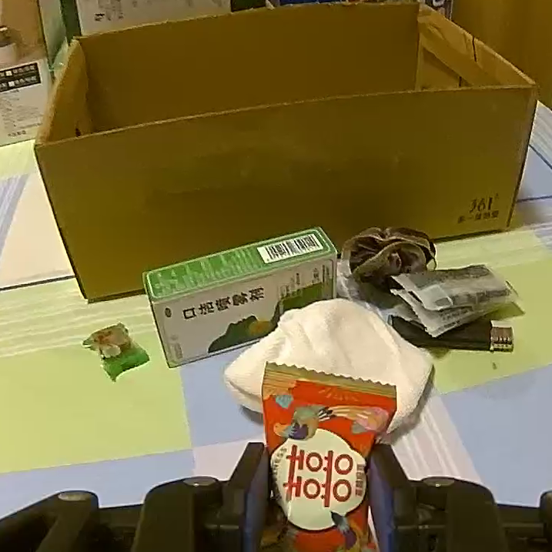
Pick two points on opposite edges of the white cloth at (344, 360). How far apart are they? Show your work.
True size ≈ 10.5 cm
Edges: (249, 348), (430, 372)
Size in pixels = √((430 − 249)² + (372 − 348)²) = 183 px
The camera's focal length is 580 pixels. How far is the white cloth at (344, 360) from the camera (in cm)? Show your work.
Distance from the camera = focal length × true size / size in pixels = 580 × 10.5 / 183 = 33.3 cm
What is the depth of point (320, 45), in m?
0.51
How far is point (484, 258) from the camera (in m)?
0.43
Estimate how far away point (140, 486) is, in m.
0.29
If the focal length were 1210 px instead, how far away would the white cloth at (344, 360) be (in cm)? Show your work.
Distance from the camera = focal length × true size / size in pixels = 1210 × 10.5 / 183 = 69.4 cm
